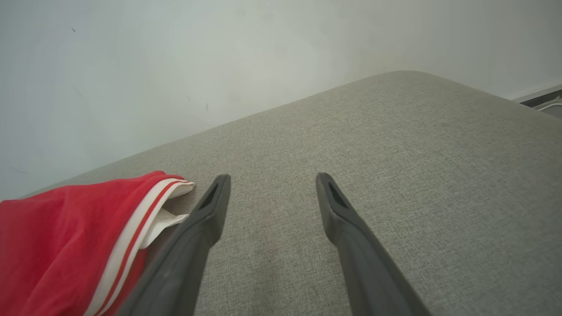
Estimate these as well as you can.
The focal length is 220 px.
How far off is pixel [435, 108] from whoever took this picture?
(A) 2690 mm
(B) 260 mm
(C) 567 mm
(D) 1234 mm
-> (B)
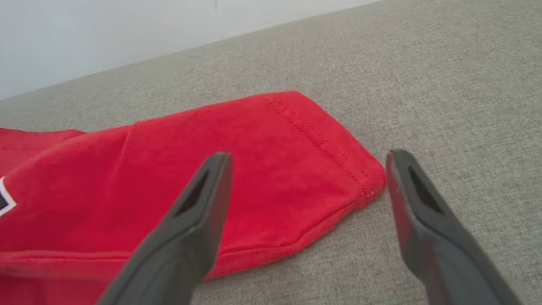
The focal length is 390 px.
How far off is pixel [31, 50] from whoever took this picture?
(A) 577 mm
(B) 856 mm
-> (A)
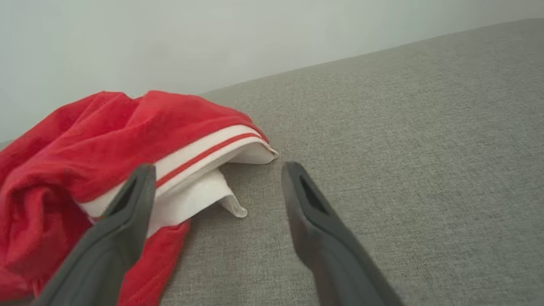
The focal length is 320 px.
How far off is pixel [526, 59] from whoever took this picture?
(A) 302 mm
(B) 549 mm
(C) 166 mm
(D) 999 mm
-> (A)
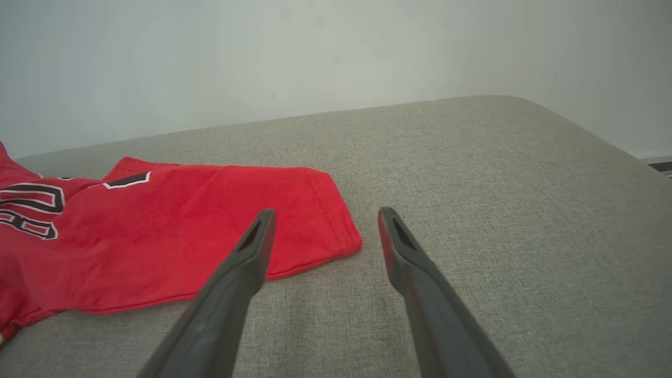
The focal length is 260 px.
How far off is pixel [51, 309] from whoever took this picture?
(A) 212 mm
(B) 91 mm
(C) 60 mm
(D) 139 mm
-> (D)
